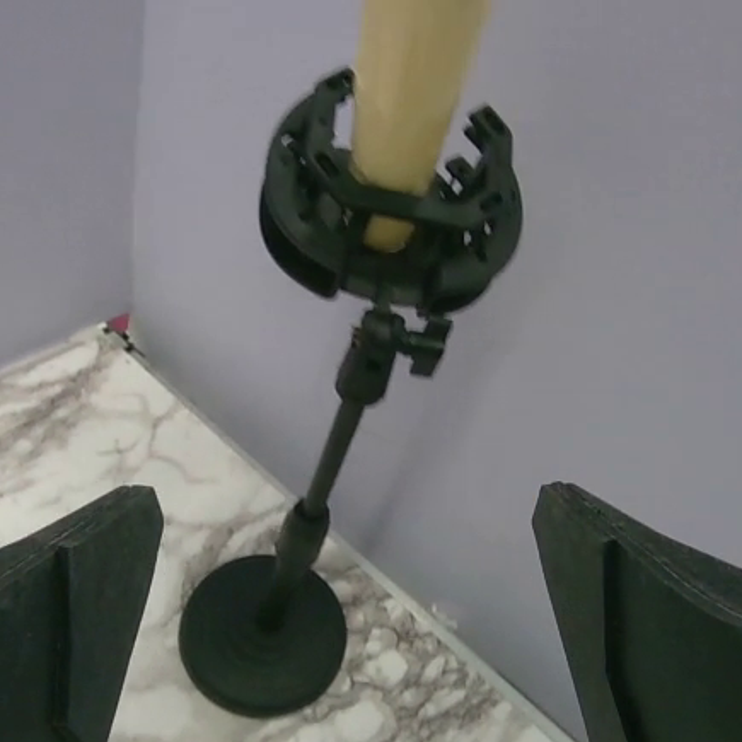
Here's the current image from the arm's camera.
The lateral shift required before the jaws line up with the cream microphone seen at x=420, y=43 is 2.0cm right.
Measured along the approach axis, the fingertips are short of the cream microphone by 11.1cm.
